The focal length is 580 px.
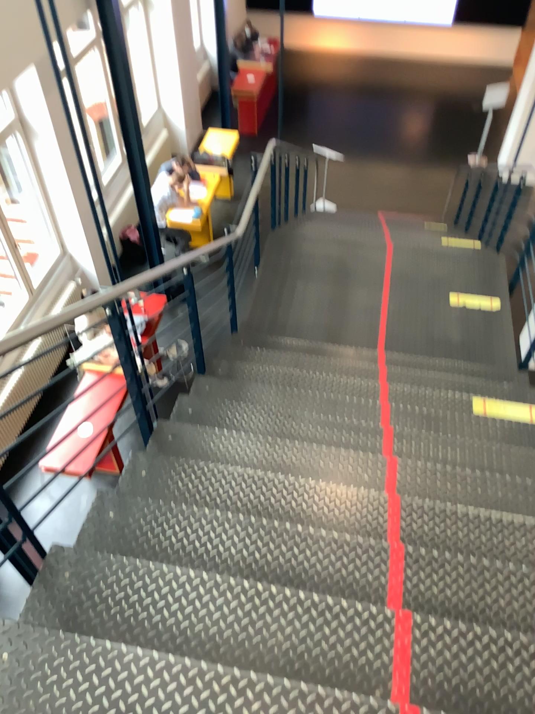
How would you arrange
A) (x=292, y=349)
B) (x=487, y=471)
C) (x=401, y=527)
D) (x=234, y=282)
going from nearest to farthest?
(x=401, y=527) < (x=487, y=471) < (x=292, y=349) < (x=234, y=282)

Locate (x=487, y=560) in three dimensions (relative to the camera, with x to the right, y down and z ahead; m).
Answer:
(0.79, 0.76, 2.09)

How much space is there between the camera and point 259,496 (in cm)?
243

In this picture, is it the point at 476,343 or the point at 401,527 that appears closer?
the point at 401,527

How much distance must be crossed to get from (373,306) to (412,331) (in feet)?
1.31

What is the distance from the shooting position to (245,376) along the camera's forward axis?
12.3 ft

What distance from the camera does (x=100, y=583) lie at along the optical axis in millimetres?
1845

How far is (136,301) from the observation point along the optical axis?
261cm

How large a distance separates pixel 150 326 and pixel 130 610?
1.37 m

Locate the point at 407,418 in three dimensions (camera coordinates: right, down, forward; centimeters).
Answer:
(80, 39, 334)

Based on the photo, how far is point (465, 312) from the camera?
16.3ft

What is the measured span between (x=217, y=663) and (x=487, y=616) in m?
0.85

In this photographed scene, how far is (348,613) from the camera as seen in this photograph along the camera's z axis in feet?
5.89

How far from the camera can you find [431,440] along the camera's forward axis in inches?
121

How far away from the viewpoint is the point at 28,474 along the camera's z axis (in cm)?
177

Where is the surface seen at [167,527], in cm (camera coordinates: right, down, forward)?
(-37, 66, 216)

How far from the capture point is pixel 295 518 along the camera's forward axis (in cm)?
229

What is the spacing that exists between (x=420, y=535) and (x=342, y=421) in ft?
3.42

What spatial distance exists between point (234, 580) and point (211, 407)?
1.38m

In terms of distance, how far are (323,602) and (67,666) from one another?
764 mm

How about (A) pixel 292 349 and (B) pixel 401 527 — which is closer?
(B) pixel 401 527

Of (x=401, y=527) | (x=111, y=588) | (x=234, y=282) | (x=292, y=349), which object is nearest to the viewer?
(x=111, y=588)

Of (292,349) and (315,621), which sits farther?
(292,349)
